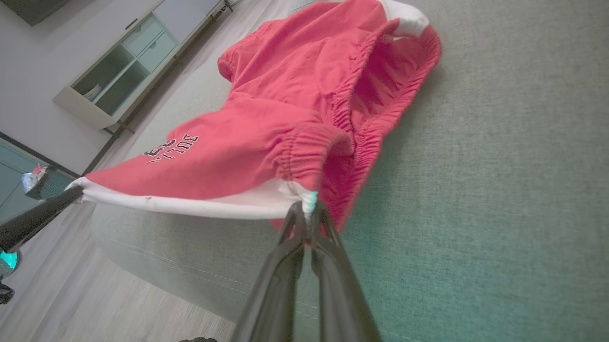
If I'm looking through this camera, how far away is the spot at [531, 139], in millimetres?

125 millimetres.

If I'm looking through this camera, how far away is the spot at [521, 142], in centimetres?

12.7 centimetres.

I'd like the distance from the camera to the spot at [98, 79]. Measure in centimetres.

173.2 centimetres.

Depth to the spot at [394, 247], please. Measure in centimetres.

14.2 centimetres.

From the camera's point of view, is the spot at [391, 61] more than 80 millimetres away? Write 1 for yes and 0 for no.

1

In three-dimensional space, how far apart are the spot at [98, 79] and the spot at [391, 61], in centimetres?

238.6 centimetres.

